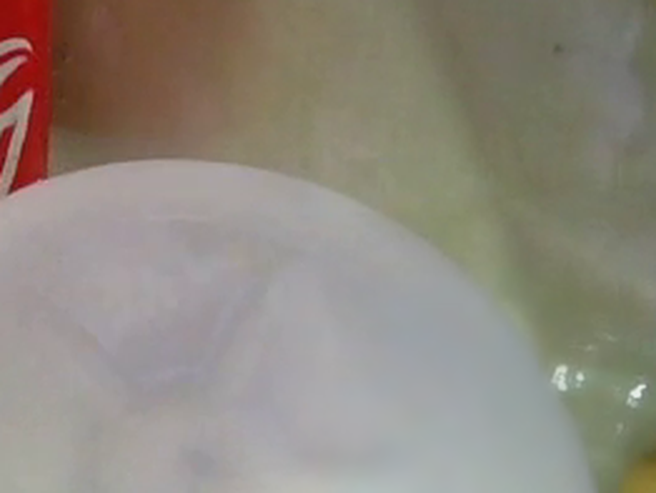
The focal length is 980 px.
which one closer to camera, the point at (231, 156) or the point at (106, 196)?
The point at (106, 196).
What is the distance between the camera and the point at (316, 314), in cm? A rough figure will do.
8 cm.
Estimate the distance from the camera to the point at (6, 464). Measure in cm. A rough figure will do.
7 cm.
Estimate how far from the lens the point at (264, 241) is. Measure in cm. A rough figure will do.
8 cm.
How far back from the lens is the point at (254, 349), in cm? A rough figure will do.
8 cm.
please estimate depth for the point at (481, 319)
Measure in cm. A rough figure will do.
8 cm.
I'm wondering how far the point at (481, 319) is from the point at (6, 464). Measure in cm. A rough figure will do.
4 cm.
